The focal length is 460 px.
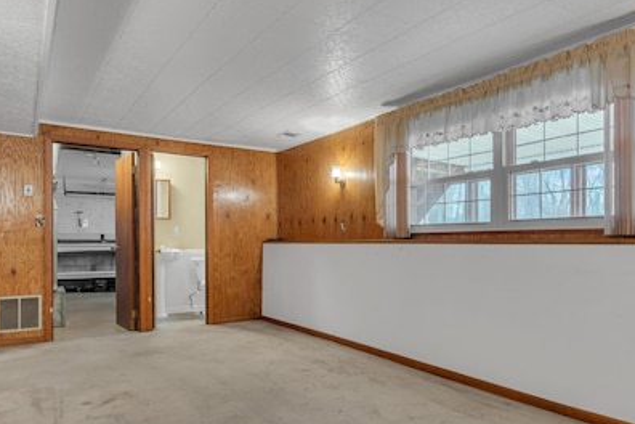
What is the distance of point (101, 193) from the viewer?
11208 millimetres

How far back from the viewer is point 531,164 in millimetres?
3259

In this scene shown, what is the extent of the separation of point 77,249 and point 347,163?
7.16m

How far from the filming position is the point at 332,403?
296cm

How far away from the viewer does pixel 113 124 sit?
552 cm

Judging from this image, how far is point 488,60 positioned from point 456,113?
1.73 ft

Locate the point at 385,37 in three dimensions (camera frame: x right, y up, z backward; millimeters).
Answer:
(459, 1114, -3031)

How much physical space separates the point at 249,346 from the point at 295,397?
1734 mm

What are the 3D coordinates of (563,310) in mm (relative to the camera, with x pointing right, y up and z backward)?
(1521, -606, -2625)

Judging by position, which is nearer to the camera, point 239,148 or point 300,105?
point 300,105

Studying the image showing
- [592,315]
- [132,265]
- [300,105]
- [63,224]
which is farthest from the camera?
[63,224]

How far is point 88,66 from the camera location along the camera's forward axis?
3.74m

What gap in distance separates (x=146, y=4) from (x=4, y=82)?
1584mm

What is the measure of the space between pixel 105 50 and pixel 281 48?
3.80 feet

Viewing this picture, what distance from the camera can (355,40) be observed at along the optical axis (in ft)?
10.2

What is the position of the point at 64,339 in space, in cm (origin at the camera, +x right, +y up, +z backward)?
(-265, -139, -541)

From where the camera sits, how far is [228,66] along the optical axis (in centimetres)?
367

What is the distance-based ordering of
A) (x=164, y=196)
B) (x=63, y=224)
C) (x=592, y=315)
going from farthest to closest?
(x=63, y=224)
(x=164, y=196)
(x=592, y=315)

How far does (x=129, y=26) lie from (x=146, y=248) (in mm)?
3283

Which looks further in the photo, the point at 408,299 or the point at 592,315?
the point at 408,299

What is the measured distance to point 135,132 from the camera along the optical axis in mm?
5875

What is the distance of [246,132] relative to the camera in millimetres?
5751

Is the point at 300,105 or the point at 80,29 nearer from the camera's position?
the point at 80,29
